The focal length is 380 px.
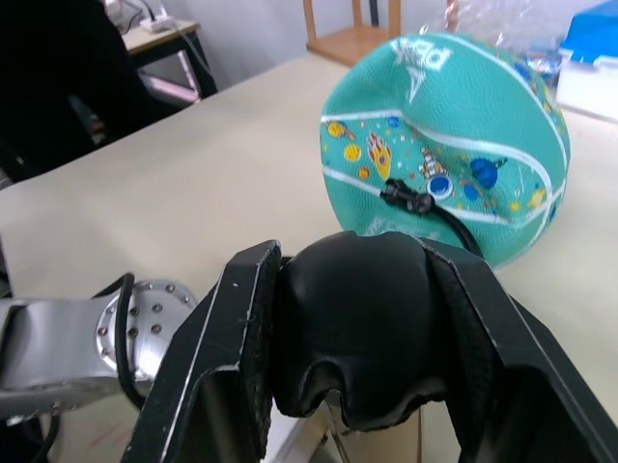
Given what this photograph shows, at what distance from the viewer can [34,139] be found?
0.83 meters

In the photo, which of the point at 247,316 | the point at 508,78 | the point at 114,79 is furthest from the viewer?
the point at 114,79

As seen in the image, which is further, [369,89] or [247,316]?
[369,89]

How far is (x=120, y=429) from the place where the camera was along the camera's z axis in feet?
0.83

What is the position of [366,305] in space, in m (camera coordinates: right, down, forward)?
(0.011, 0.014, 0.071)

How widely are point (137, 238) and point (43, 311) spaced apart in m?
0.22

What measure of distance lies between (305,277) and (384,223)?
0.20m

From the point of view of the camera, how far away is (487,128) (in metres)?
0.22

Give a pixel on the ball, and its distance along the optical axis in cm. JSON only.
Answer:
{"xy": [455, 146], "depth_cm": 23.8}

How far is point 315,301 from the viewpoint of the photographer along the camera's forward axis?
0.240 ft

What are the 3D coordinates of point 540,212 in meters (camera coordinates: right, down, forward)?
(0.141, -0.010, 0.229)

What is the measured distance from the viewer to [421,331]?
6.9 cm

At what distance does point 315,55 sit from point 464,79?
0.64m

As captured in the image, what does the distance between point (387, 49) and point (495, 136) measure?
9.7 cm

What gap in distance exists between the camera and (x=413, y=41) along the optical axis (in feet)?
0.81

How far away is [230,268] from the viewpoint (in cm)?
7.7

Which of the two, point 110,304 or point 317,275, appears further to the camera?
point 110,304

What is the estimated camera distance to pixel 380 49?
26.5cm
